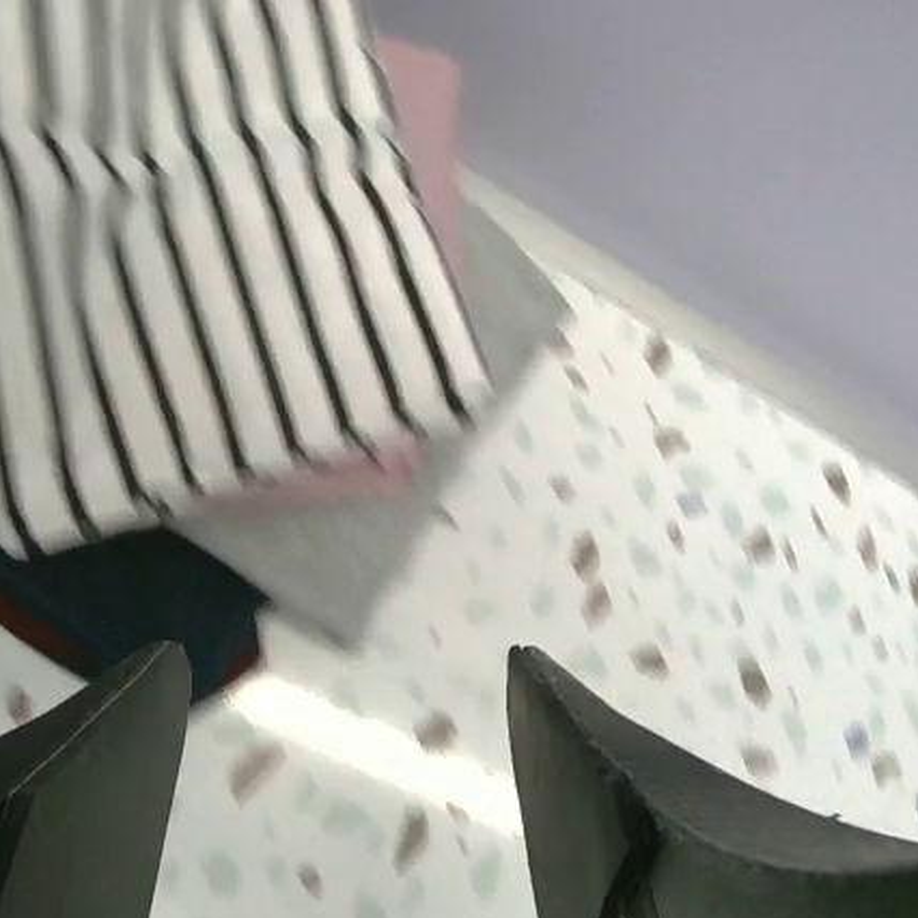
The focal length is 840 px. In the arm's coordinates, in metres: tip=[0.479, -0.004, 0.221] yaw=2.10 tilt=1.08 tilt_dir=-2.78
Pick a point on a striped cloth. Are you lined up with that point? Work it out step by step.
Striped cloth: pixel (201, 302)
Spot straight below the gripper: (214, 685)
Offset right in the image ≈ -0.018 m
Offset up in the image ≈ 0.128 m
Image right, in the arm's axes = (cos(yaw), sin(yaw)) = (cos(2.10), sin(2.10)) = (-0.505, 0.863)
Image up, in the arm's axes = (-sin(yaw), cos(yaw)) = (-0.863, -0.505)
Move = offset right · image right + offset up · image up = -0.018 · (-0.505, 0.863) + 0.128 · (-0.863, -0.505) = (-0.101, -0.080) m
Target = tip + move = (0.479, -0.004) + (-0.101, -0.080) = (0.378, -0.084) m
Length of the move = √((-0.101)² + (-0.080)²) = 0.129 m
Lined up (within 0.02 m)? 0.129 ≥ 0.02, so no
